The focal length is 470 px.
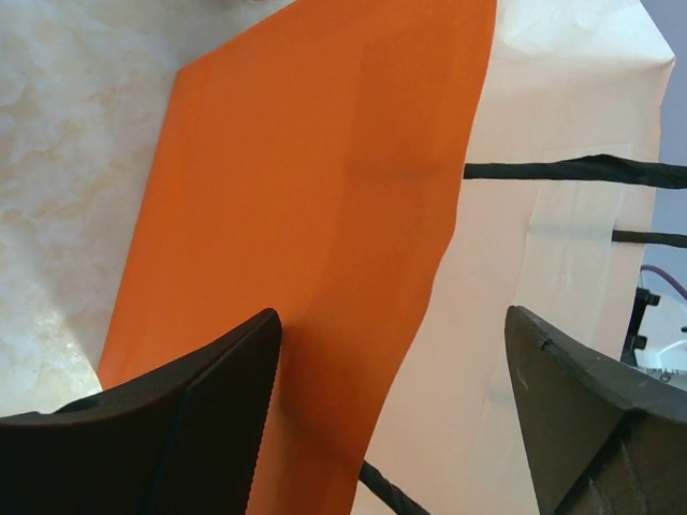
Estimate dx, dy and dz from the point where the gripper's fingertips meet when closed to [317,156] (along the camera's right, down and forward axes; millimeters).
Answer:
(-24, -52, 5)

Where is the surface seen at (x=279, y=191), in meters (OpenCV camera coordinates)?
(-0.022, -0.023, 0.166)

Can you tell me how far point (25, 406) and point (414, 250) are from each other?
0.291 metres

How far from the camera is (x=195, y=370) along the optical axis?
0.096 meters

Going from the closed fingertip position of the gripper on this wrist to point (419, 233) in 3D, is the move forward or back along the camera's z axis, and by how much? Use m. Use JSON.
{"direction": "back", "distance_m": 0.029}

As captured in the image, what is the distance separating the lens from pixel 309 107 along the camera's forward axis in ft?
0.536

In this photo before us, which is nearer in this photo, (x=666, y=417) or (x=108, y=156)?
(x=666, y=417)

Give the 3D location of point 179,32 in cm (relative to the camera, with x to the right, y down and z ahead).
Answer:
(-11.0, -15.2, 32.5)

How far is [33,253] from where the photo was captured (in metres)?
0.294

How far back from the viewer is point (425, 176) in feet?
0.393

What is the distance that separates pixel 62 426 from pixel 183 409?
0.029 metres

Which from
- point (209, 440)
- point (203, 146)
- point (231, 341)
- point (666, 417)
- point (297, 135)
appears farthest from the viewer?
point (203, 146)

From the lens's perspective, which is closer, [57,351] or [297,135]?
[297,135]

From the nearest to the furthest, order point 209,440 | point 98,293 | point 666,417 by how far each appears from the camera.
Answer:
1. point 666,417
2. point 209,440
3. point 98,293

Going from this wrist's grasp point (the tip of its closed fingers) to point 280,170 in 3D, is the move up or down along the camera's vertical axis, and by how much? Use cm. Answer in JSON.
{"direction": "up", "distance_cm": 5.1}

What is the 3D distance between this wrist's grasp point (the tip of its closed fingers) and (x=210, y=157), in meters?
0.125

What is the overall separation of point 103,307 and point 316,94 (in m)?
0.230

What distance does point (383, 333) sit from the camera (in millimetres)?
120

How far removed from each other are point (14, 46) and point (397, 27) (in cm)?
25.1

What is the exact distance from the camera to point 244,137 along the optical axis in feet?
0.648

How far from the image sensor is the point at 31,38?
0.929 ft

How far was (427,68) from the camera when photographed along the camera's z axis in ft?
0.410

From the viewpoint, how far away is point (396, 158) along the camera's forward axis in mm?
127

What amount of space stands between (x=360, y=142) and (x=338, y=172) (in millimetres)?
11

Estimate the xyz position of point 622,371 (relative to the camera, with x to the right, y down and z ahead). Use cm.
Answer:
(5.6, 2.3, 8.7)

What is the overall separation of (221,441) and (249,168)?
0.378 feet
